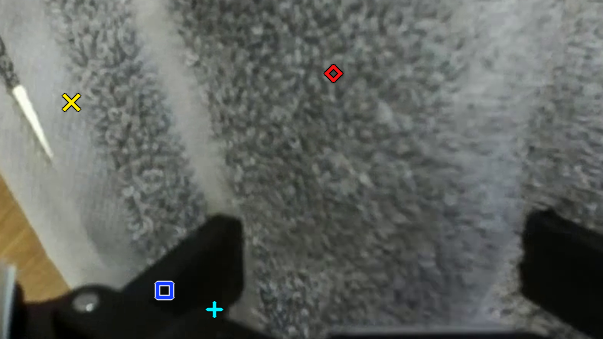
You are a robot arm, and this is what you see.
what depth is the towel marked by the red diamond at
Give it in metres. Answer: roughly 0.139 metres
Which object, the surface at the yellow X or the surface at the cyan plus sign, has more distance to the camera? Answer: the surface at the yellow X
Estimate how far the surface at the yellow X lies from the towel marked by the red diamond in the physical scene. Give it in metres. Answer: roughly 0.067 metres
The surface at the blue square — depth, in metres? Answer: roughly 0.113 metres
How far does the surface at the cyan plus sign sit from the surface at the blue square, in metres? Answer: roughly 0.019 metres
